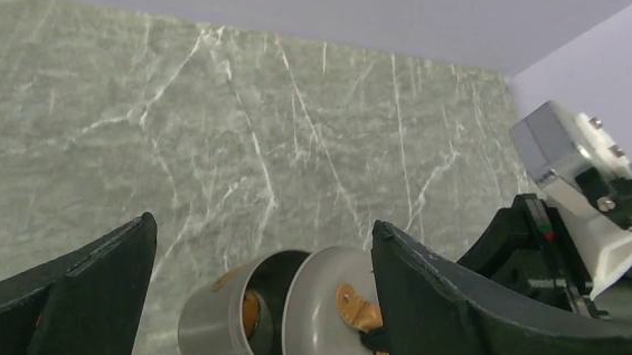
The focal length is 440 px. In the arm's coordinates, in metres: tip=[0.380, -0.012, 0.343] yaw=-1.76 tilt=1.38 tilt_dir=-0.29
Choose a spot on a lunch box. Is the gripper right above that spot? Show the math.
Lunch box: at (216, 335)
Going straight down, the gripper lands at: (115, 335)
Offset right in the image: about 0.063 m
Offset up in the image: about -0.006 m
Image right, in the arm's axes = (cos(yaw), sin(yaw)) = (cos(-1.76), sin(-1.76)) = (-0.188, -0.982)
Image up, in the arm's axes = (-sin(yaw), cos(yaw)) = (0.982, -0.188)
Move = offset right * image right + offset up * image up = 0.063 * (-0.188, -0.982) + (-0.006) * (0.982, -0.188) = (-0.018, -0.061) m
Goal = tip + move = (0.380, -0.012) + (-0.018, -0.061) = (0.362, -0.073) m
Length of the move = sqrt((-0.018)^2 + (-0.061)^2) = 0.064 m
Lined up (within 0.02 m)? 0.064 >= 0.02, so no
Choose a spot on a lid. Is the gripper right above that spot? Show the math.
Lid: at (332, 347)
Going straight down, the gripper lands at: (115, 335)
Offset right in the image: about 0.096 m
Offset up in the image: about -0.023 m
Image right, in the arm's axes = (cos(yaw), sin(yaw)) = (cos(-1.76), sin(-1.76)) = (-0.188, -0.982)
Image up, in the arm's axes = (-sin(yaw), cos(yaw)) = (0.982, -0.188)
Move = offset right * image right + offset up * image up = 0.096 * (-0.188, -0.982) + (-0.023) * (0.982, -0.188) = (-0.041, -0.090) m
Goal = tip + move = (0.380, -0.012) + (-0.041, -0.090) = (0.339, -0.102) m
Length of the move = sqrt((-0.041)^2 + (-0.090)^2) = 0.099 m
Lined up (within 0.02 m)? 0.099 >= 0.02, so no
